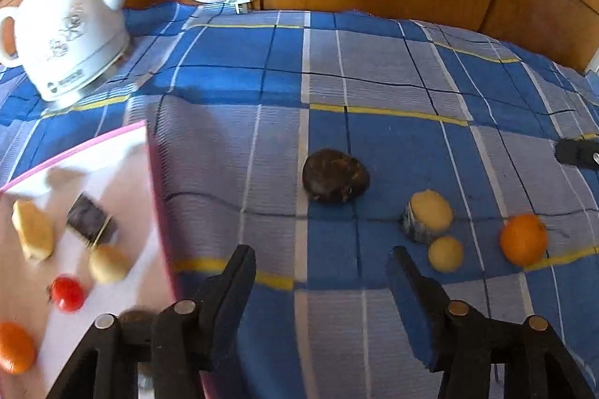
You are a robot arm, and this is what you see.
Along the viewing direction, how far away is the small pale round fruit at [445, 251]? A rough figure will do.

17 cm

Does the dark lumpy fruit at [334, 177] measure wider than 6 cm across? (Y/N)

N

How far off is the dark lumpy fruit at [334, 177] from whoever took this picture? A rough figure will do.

19 cm

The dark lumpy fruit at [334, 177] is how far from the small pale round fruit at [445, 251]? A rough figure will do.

9 cm

